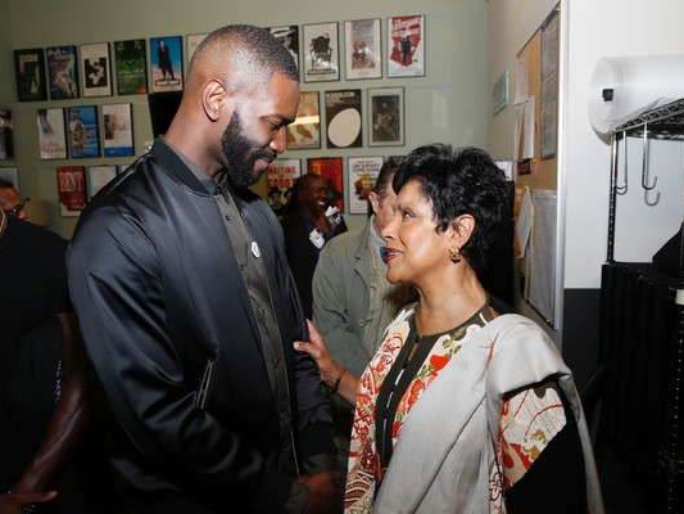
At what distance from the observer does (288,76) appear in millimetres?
1276

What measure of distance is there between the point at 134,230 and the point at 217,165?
0.29 meters

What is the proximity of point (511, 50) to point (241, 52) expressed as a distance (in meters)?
2.48

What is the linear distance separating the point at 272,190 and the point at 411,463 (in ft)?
13.2

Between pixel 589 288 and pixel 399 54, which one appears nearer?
pixel 589 288

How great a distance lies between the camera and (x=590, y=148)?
202 cm

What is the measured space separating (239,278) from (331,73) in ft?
12.4

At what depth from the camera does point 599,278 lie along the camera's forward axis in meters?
2.06

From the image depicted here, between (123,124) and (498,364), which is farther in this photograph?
(123,124)

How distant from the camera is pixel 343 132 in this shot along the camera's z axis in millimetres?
4666

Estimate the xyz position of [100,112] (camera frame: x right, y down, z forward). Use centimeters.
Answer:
(-234, -140, 506)

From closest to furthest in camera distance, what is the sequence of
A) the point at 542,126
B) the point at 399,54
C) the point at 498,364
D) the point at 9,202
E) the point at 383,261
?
the point at 498,364
the point at 383,261
the point at 542,126
the point at 9,202
the point at 399,54

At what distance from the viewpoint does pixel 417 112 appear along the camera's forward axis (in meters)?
4.51

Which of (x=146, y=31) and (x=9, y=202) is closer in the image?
(x=9, y=202)

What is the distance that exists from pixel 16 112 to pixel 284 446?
5330 millimetres

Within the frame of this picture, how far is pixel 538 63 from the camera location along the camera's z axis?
7.99 feet

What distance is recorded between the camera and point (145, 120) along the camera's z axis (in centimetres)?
498

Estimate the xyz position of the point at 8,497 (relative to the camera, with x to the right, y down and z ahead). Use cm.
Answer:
(-87, 63, 136)

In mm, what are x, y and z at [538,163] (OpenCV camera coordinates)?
(944, -447, 2447)

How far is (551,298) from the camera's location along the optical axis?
86.9 inches

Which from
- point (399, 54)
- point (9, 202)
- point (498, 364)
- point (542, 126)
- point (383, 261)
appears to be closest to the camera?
point (498, 364)

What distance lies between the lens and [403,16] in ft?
14.5

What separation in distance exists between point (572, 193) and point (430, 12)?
9.72 feet
